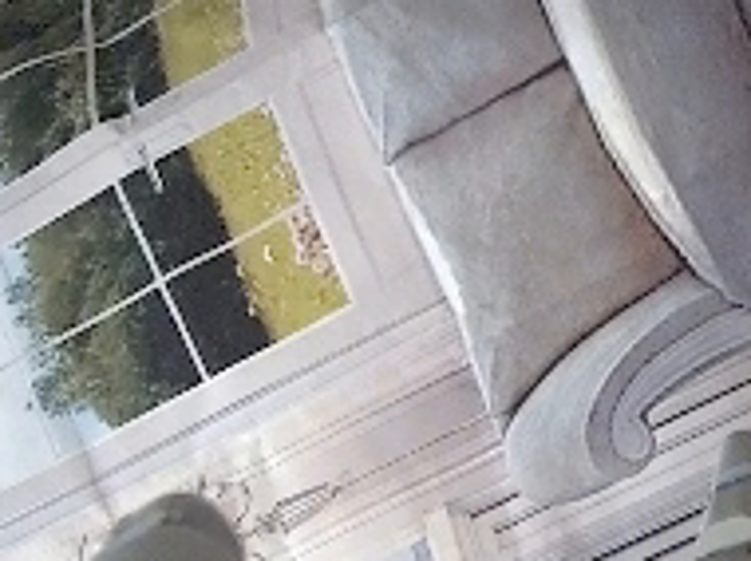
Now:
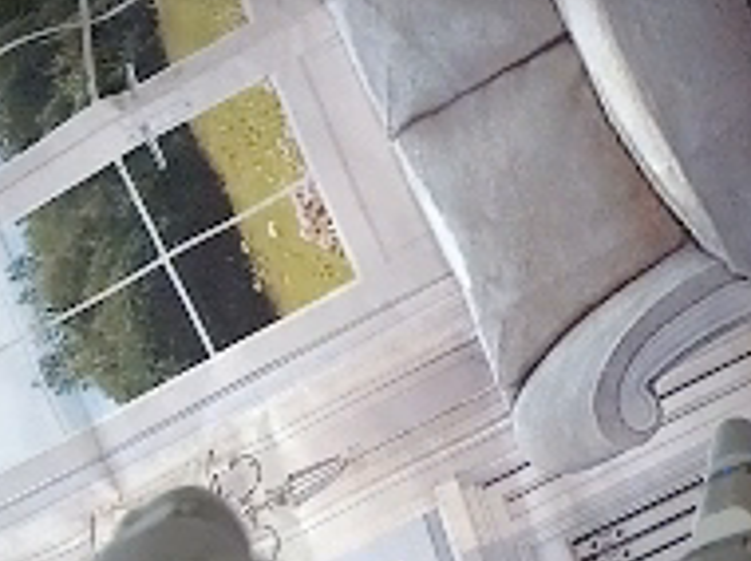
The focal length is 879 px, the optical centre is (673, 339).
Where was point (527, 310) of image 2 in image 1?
[520, 337]
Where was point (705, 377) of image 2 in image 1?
[697, 408]
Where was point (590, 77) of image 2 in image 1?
[587, 103]
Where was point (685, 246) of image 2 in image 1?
[680, 274]
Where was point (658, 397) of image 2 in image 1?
[650, 427]
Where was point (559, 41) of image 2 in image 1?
[555, 67]
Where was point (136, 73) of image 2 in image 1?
[137, 97]
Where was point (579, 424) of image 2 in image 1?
[570, 453]
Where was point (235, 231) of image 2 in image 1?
[230, 254]
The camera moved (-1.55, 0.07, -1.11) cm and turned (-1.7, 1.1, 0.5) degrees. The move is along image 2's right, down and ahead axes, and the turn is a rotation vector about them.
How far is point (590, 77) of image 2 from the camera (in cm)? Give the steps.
Match in image 1: (587, 103)
Lens distortion: small, but non-square pixels can throw off triangulation
Depth by eye ≈ 63.3 cm
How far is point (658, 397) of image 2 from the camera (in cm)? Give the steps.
Match in image 1: (650, 427)
Lens distortion: small, but non-square pixels can throw off triangulation
Depth by eye ≈ 61.4 cm
